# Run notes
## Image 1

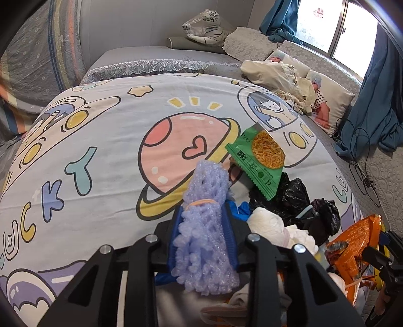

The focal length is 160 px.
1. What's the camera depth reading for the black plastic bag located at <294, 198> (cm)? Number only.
15.0
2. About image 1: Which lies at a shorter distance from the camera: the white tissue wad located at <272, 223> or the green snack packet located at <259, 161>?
white tissue wad
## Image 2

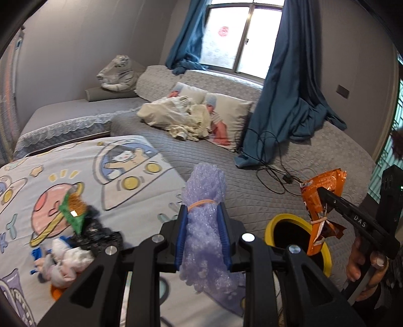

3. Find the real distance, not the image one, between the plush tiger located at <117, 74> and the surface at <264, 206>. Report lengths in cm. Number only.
213.7
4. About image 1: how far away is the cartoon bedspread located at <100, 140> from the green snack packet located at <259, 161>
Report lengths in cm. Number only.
21.0
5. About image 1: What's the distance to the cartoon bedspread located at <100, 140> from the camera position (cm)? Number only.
18.1
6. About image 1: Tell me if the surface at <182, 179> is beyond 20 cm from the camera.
no
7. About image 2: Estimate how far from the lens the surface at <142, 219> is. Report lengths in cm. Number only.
28.8
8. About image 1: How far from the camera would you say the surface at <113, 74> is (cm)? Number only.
80.0
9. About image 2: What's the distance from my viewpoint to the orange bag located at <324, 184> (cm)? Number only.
19.0
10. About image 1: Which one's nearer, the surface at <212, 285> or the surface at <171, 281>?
surface at <212, 285>
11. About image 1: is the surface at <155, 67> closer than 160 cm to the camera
yes
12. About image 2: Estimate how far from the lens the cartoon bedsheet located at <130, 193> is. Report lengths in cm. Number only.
33.2
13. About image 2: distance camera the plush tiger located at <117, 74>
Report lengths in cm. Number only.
149.1
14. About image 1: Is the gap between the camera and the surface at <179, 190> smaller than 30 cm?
yes
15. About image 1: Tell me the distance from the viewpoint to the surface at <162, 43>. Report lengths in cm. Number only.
142.5
